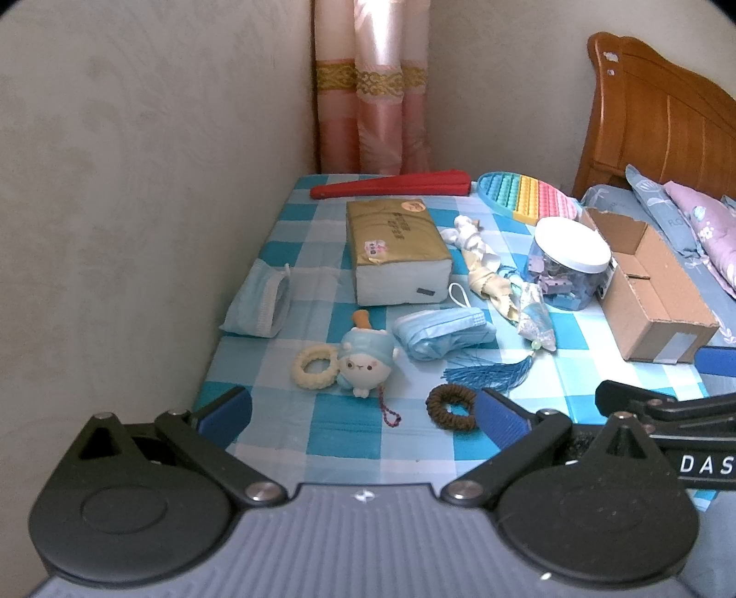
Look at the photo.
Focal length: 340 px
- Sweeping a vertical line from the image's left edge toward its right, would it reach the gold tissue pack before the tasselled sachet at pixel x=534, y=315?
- Yes
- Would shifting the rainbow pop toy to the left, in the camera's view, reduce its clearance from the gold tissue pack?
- Yes
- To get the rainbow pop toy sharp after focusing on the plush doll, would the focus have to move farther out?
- Yes
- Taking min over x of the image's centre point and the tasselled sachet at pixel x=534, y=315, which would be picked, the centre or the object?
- The centre
